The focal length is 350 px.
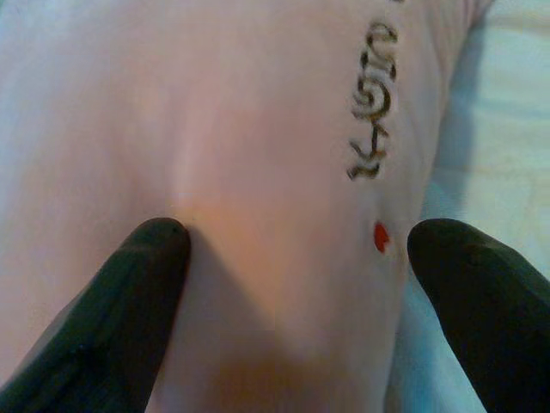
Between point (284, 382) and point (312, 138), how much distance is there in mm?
67

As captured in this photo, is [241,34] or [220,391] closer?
[220,391]

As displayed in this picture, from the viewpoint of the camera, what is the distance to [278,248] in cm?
9.6

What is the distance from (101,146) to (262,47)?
0.187 ft

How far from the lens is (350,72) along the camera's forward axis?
0.362ft

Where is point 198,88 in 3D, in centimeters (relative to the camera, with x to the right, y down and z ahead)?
(-2.3, -3.5, 10.5)

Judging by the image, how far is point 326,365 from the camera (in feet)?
0.297

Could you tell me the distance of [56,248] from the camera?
0.097 meters

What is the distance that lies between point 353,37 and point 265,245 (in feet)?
0.240

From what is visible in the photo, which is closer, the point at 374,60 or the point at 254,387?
the point at 254,387

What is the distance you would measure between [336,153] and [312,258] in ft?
0.107

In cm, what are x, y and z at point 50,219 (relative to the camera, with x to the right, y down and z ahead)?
(-6.4, 0.5, 9.8)

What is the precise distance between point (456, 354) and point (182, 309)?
0.069 m

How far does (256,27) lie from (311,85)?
0.025m

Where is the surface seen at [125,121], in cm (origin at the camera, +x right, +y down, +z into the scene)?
(-4.5, -2.5, 10.5)

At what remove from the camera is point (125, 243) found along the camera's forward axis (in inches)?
3.22

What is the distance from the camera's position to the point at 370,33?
4.51 inches

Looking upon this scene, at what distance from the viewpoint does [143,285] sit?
0.230 ft

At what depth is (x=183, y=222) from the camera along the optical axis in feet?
0.331

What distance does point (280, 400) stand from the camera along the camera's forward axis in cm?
8.7
